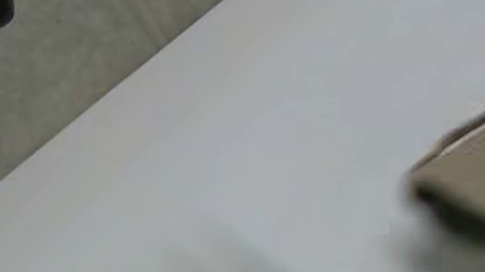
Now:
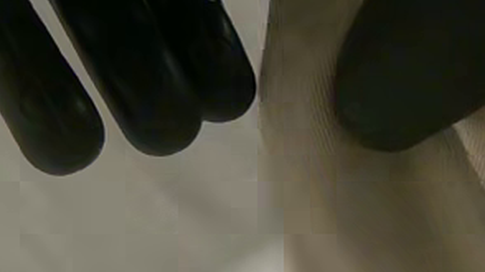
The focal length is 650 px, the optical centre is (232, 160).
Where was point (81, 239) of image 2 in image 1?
[63, 7]
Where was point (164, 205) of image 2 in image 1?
out of view
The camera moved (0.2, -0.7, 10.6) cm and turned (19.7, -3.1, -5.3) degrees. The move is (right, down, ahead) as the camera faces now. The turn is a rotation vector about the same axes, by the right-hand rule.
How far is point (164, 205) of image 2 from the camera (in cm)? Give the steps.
Same point in image 1: out of view, so can't triangulate
Depth by eye ≈ 58.8 cm
